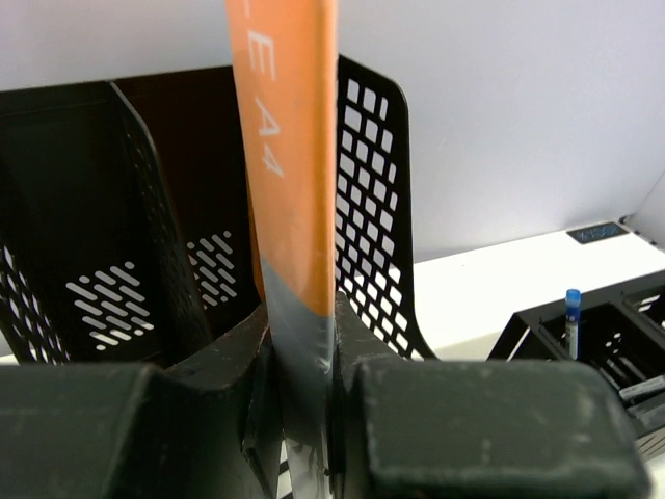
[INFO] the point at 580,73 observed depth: 17.8in.
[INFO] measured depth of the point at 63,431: 1.2in.
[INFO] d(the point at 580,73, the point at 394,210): 12.9in.
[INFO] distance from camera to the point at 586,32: 16.5in.
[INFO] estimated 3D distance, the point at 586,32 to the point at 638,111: 7.2in.
